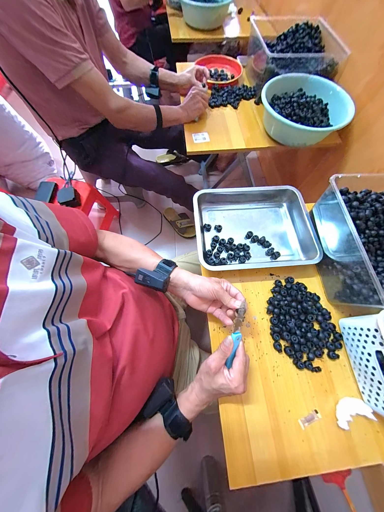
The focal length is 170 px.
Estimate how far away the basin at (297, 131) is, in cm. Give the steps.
Edge pixels: (263, 109), (354, 109)
Physical size: about 33.0 cm
Size in the image = 354 - 263 = 91 px
Distance from the camera = focal length * physical size / size in the image = 170 * 33.0 / 91 = 61.6 cm
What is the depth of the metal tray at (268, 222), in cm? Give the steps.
Edge pixels: (195, 231), (312, 223)
Physical size: about 32.6 cm
Size in the image = sqrt((312 - 195)^2 + (231 - 223)^2) = 117 px
Distance from the camera = focal length * physical size / size in the image = 170 * 32.6 / 117 = 47.4 cm
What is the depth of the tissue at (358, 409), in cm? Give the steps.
Edge pixels: (336, 422), (372, 410)
Physical size: about 7.4 cm
Size in the image = sqrt((372 - 336)^2 + (422 - 410)^2) = 38 px
Distance from the camera = focal length * physical size / size in the image = 170 * 7.4 / 38 = 33.1 cm
